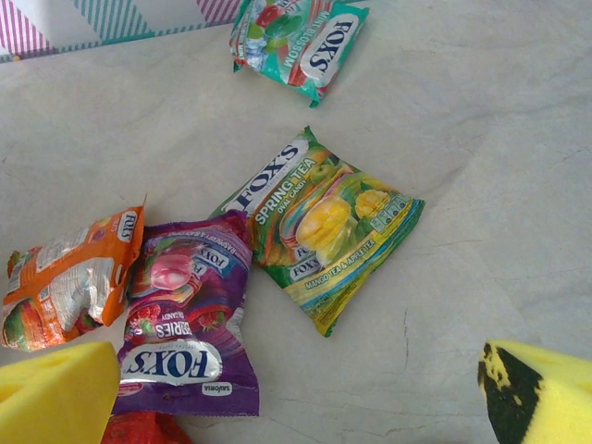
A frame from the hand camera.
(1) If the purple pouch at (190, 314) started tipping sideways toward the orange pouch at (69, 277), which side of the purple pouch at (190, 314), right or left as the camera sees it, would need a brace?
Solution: Left.
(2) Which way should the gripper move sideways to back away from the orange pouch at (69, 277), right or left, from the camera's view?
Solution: Right.
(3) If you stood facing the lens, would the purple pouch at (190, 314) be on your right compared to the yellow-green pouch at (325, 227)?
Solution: Yes.
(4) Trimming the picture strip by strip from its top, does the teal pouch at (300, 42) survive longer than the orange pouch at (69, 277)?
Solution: No.
